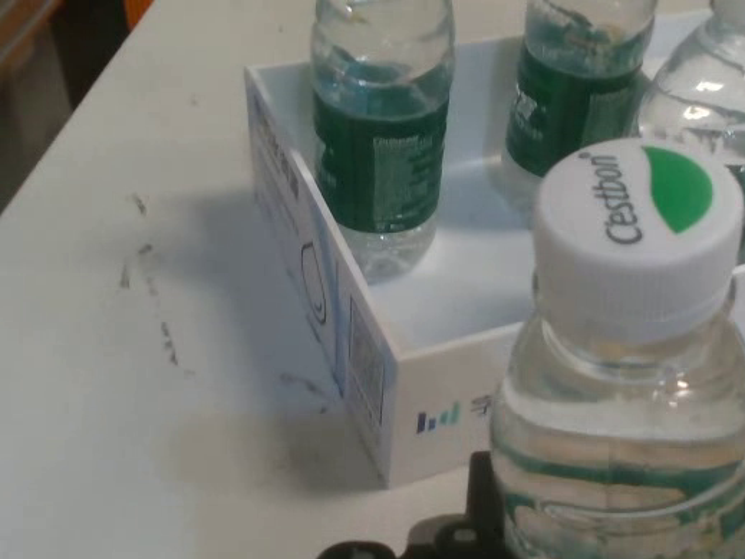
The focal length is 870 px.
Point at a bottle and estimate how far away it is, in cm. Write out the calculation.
Pixel: (381, 51)
Edges: (317, 140), (442, 140)
Apparent size = 442 - 317 = 125 px
Real size: about 5.4 cm
Distance from the camera = focal length * real size / apparent size = 870 * 5.4 / 125 = 37.6 cm
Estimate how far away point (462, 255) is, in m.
0.455
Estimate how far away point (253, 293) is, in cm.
41.8
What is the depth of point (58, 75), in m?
0.932
